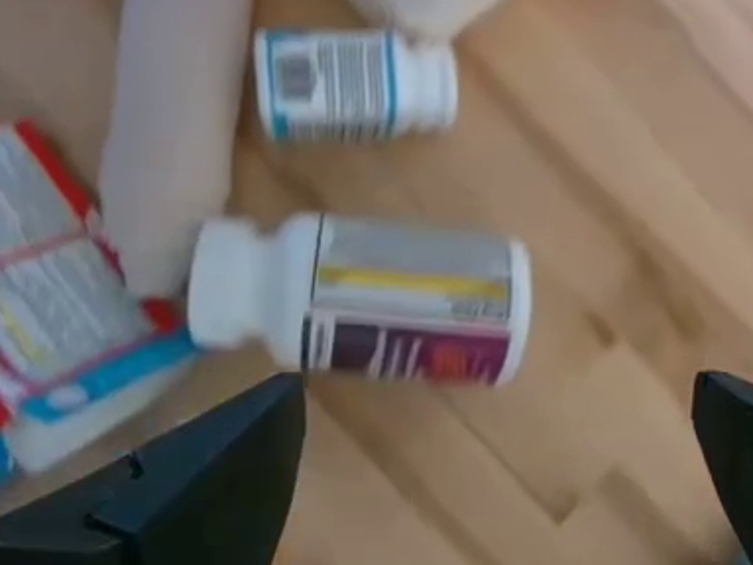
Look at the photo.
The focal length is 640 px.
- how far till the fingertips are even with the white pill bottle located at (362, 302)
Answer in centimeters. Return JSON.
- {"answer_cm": 12.8}
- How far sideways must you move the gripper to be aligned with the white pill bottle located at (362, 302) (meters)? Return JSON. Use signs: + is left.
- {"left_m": 0.045}
